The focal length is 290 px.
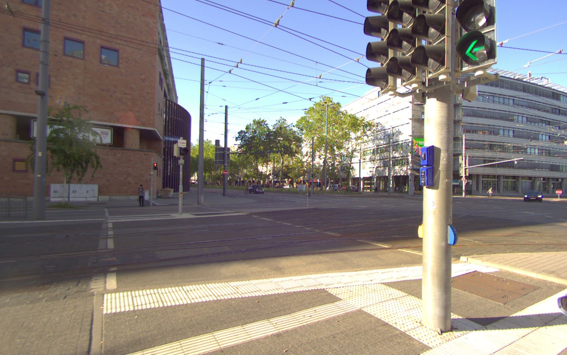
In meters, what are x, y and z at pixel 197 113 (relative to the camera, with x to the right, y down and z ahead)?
(-7.07, -5.03, 24.32)

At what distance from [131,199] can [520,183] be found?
78838 millimetres

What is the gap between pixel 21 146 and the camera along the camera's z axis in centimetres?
2284

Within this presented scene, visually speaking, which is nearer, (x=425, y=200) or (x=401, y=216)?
(x=425, y=200)

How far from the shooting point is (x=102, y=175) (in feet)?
84.9

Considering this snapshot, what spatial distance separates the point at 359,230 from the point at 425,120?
22.3ft

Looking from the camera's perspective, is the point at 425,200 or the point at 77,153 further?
the point at 77,153

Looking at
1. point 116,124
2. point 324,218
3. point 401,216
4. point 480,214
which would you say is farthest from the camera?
point 116,124

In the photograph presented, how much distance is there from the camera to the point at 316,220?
11945 mm

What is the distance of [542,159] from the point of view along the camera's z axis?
68.9 m

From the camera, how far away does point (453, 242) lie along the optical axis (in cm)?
763

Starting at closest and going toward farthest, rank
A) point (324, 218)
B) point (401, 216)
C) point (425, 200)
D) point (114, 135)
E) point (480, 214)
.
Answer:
1. point (425, 200)
2. point (324, 218)
3. point (401, 216)
4. point (480, 214)
5. point (114, 135)

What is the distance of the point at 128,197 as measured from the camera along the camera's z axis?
2702 cm

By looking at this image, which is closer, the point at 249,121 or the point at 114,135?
the point at 114,135

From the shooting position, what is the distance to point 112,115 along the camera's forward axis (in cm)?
2630

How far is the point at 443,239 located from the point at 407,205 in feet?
45.1

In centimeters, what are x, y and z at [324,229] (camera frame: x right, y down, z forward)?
(135, 163, 963)

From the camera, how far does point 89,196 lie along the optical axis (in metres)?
25.0

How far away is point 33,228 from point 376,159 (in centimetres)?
6899

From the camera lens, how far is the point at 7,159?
22.4 metres

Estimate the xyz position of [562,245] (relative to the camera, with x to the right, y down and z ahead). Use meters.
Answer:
(6.91, 1.62, 7.28)

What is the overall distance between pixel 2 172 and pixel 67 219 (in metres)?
17.1

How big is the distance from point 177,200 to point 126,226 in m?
16.8
